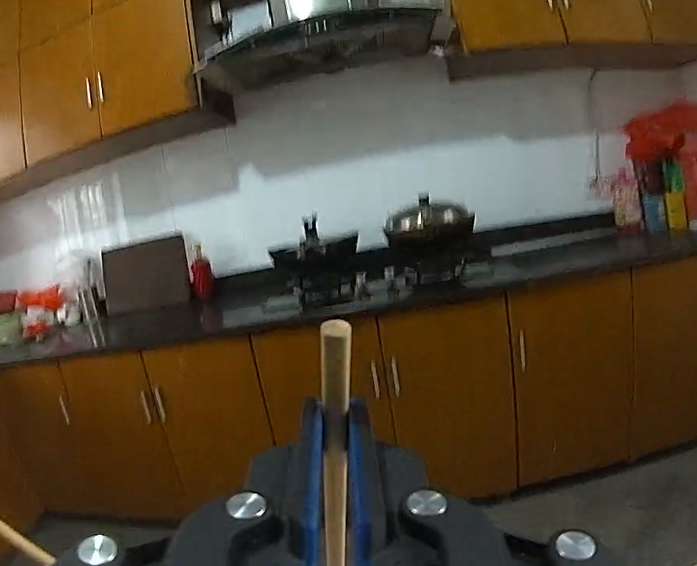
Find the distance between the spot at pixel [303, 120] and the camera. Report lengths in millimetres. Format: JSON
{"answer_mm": 1850}
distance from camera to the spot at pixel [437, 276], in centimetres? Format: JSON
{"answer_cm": 148.1}
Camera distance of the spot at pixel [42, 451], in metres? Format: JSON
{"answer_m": 1.536}
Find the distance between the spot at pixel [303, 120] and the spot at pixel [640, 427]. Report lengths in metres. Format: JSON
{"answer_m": 1.693}
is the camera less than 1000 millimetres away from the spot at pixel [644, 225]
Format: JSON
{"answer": false}
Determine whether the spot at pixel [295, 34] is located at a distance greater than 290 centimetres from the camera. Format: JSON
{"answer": false}
